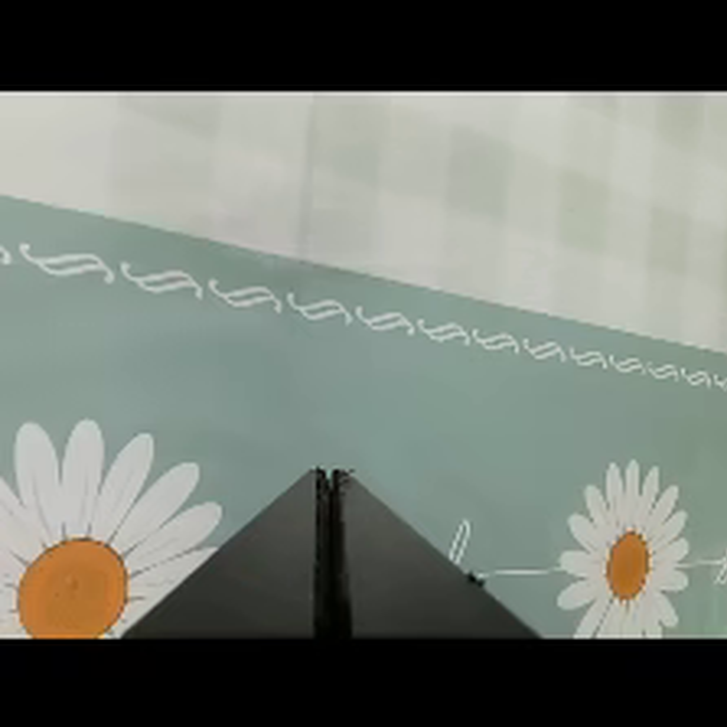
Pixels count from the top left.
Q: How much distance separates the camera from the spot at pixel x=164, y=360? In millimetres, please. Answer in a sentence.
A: From the viewpoint of this photo, the spot at pixel x=164, y=360 is 287 mm away.
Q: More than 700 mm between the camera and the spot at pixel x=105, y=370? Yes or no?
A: no
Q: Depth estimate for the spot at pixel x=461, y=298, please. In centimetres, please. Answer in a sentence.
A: From the viewpoint of this photo, the spot at pixel x=461, y=298 is 37.3 cm away.
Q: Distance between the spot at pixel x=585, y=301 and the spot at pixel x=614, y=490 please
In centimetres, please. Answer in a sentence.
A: The estimated distance from the spot at pixel x=614, y=490 to the spot at pixel x=585, y=301 is 10.7 cm.
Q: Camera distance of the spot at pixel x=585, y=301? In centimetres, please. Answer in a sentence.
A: Measured from the camera, the spot at pixel x=585, y=301 is 42.4 cm away.
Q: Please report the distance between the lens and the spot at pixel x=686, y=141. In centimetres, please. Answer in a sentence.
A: The estimated depth of the spot at pixel x=686, y=141 from the camera is 47.9 cm.
